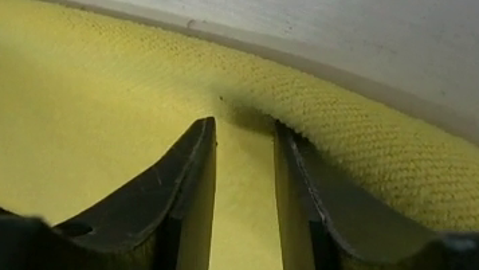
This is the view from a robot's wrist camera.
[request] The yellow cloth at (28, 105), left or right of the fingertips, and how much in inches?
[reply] left: 3.5
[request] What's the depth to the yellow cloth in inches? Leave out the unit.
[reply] 8.5
